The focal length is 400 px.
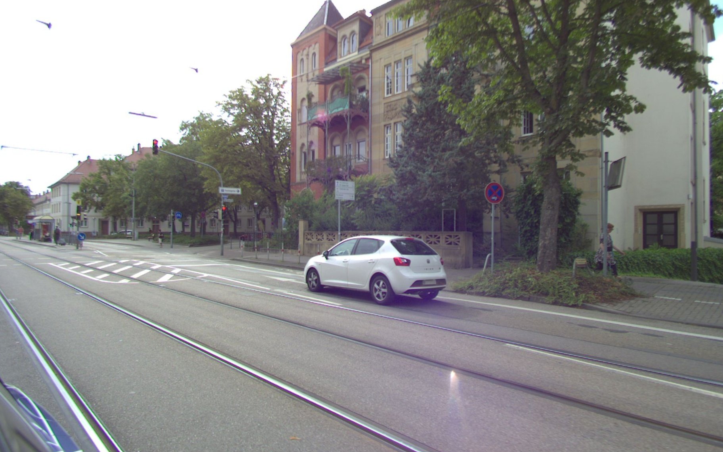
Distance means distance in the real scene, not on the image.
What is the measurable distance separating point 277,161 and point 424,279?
34258 millimetres

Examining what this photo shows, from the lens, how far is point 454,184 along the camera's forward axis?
15.8 m

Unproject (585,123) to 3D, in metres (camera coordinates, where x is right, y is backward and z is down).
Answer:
(5.17, -9.17, -2.29)

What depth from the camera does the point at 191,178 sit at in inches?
1605

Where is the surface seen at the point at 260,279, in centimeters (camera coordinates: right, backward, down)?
(-318, -1244, 164)

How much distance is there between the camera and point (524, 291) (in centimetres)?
969

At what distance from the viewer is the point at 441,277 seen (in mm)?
7572

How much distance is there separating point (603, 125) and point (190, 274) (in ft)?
42.6

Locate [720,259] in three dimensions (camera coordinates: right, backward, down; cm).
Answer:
(1403, -1564, 127)

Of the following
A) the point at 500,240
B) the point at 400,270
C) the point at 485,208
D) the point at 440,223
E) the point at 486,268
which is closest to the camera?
the point at 400,270

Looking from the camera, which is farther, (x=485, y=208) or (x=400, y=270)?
(x=485, y=208)

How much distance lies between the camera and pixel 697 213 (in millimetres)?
21944

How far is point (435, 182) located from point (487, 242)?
6350mm

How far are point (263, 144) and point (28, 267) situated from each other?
2109 cm

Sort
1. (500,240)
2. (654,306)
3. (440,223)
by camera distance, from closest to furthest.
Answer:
(654,306), (440,223), (500,240)

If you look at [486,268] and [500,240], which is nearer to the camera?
[486,268]

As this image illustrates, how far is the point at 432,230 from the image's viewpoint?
16.7 meters

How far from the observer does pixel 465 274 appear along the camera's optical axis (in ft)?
26.6

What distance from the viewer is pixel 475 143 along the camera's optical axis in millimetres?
15120

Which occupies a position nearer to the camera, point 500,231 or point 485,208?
point 485,208

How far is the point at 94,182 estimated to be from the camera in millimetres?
68716

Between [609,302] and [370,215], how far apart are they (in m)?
12.5

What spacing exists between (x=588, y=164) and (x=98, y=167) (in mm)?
80542
